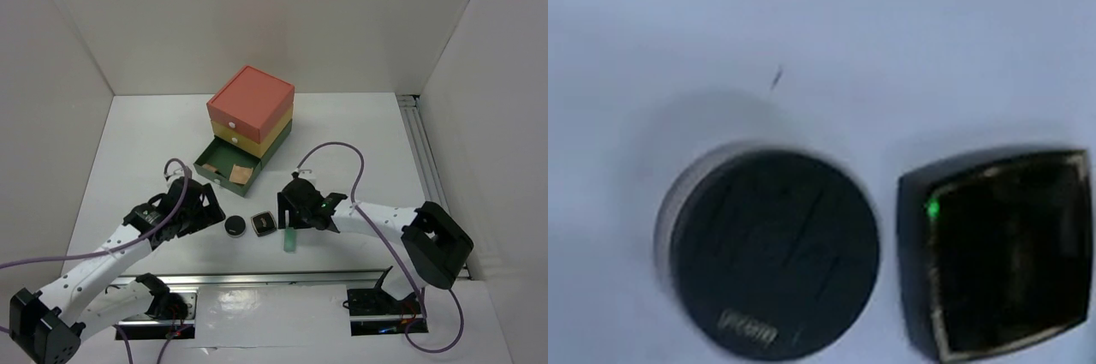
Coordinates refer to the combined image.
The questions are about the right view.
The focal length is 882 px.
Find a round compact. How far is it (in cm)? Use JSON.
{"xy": [770, 251], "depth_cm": 24.3}
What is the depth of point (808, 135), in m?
0.27
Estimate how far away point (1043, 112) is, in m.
0.29
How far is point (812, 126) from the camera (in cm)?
26.6
